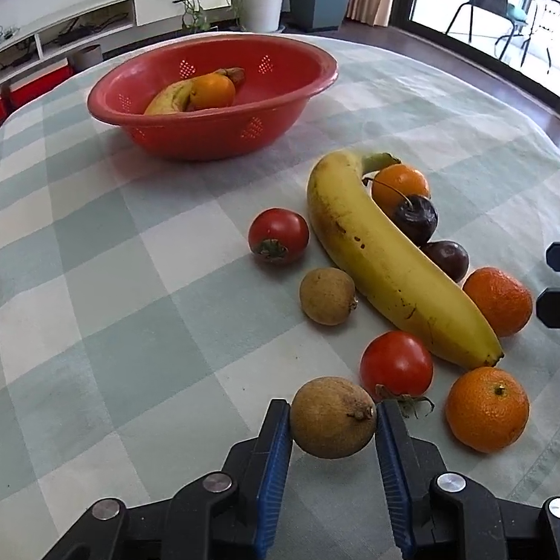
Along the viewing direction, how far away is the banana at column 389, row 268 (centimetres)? The depth is 17.2 cm.
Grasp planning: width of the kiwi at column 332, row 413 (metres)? 0.027 m
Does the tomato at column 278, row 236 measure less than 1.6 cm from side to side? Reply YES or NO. NO
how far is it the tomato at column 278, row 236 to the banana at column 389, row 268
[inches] About 2.3 in apart.
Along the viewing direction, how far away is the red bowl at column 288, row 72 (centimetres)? Estimated at 28.5 cm.
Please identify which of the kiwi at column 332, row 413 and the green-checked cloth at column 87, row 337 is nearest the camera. The kiwi.
